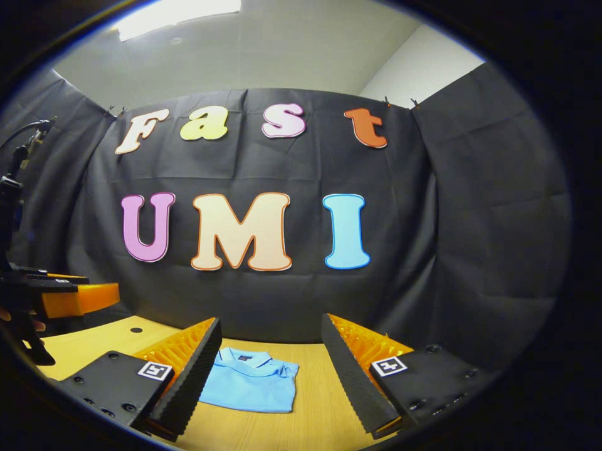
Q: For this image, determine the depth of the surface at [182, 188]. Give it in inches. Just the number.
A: 27.1
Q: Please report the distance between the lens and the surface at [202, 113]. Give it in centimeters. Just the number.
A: 77.8
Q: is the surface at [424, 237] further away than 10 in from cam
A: Yep.
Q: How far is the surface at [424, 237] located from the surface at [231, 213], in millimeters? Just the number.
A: 815
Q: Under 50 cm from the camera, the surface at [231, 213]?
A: Nope.
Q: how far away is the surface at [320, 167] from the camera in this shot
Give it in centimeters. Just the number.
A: 80.1
